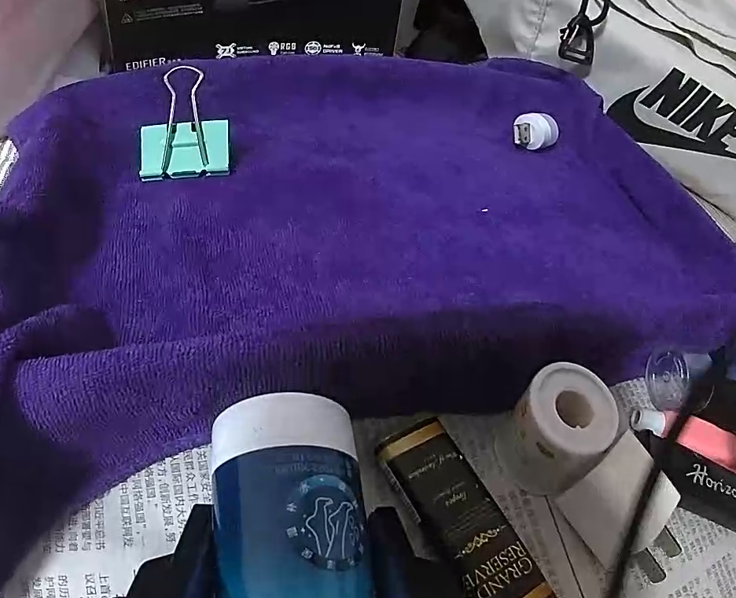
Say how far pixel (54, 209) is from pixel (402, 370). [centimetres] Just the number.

13.9

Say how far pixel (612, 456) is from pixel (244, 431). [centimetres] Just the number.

10.0

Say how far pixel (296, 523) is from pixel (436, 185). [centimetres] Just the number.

18.3

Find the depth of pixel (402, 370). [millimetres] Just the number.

126

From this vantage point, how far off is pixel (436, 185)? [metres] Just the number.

0.231

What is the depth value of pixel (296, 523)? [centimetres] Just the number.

8.4

